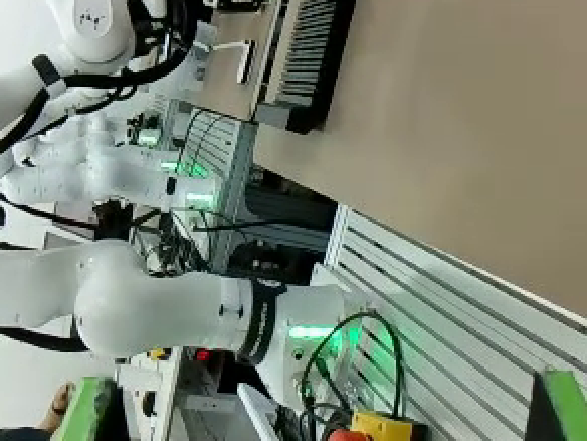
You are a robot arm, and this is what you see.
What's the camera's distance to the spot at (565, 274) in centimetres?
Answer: 43.1
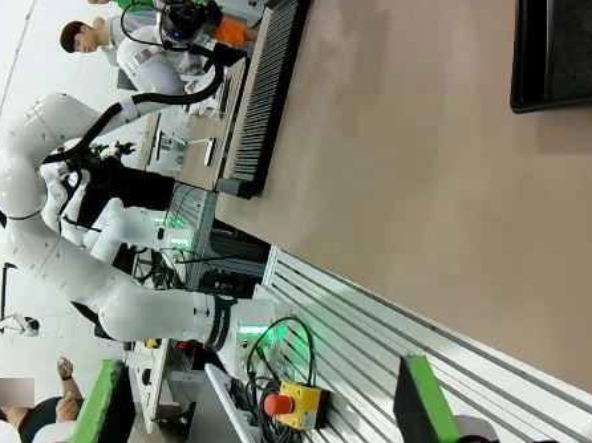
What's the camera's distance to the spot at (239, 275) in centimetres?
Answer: 230.9
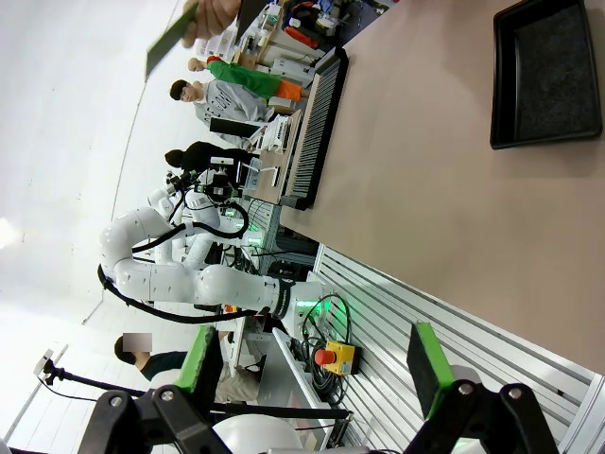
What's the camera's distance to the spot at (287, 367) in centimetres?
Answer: 109.1
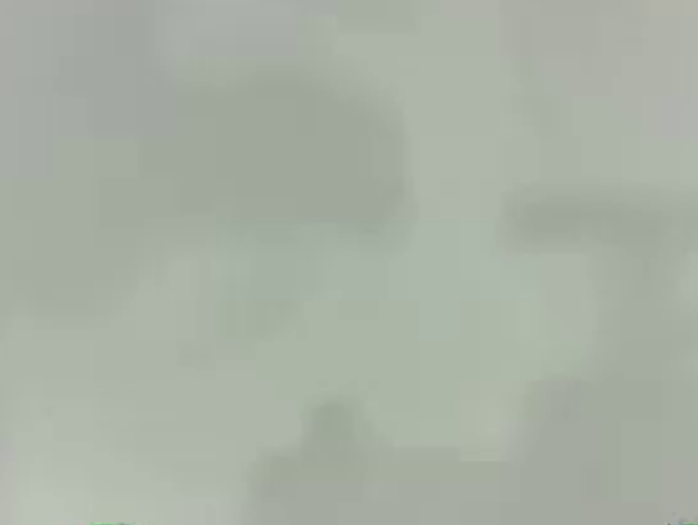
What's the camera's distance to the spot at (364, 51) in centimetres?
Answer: 27.0
